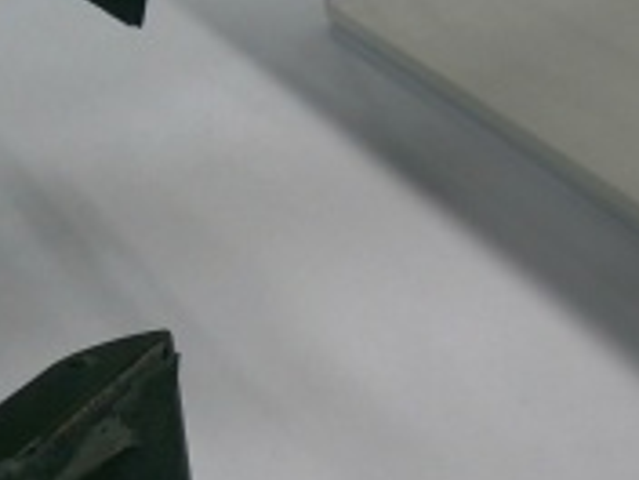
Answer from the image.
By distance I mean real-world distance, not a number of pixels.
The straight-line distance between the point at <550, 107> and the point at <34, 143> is 0.215 m.
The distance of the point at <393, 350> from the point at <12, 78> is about 0.246 m.
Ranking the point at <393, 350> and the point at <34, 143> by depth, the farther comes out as the point at <34, 143>.
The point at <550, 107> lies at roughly 0.303 m from the camera.
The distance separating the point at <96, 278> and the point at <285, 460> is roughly 0.108 m.
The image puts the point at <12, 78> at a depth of 0.406 m.
